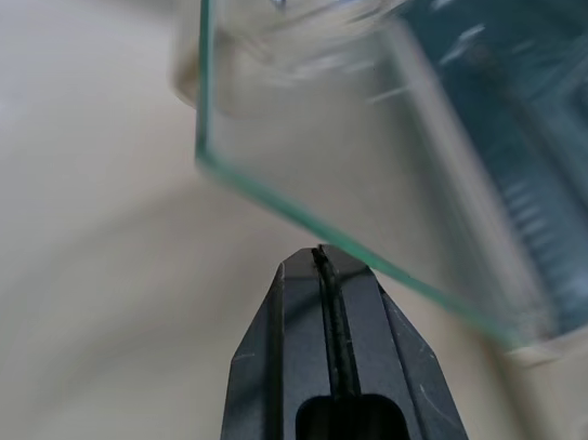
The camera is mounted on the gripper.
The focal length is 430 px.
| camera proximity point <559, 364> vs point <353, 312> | point <353, 312> |
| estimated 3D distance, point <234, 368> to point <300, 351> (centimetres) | 1.1 |
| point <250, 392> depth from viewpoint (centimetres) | 6.0 |
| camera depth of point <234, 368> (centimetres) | 6.6 |
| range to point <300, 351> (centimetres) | 6.3 |
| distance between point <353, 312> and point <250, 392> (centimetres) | 2.0 |
